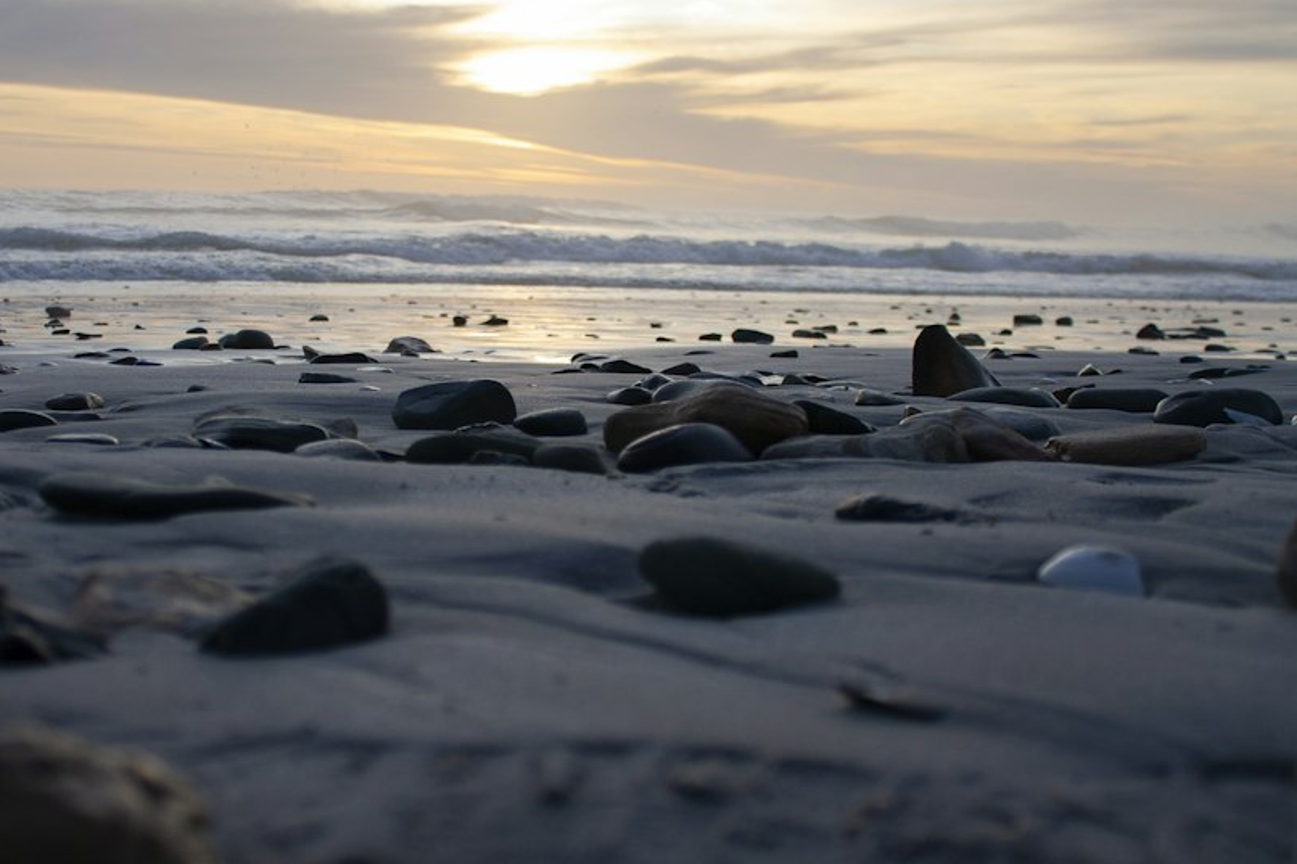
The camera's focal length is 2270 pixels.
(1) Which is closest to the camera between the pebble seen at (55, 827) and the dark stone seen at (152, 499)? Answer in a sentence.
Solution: From the camera's viewpoint, the closer of the pebble seen at (55, 827) and the dark stone seen at (152, 499) is the pebble.
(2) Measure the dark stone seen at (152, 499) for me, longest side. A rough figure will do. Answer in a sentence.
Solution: Taking its longest dimension, the dark stone seen at (152, 499) measures about 112 millimeters.
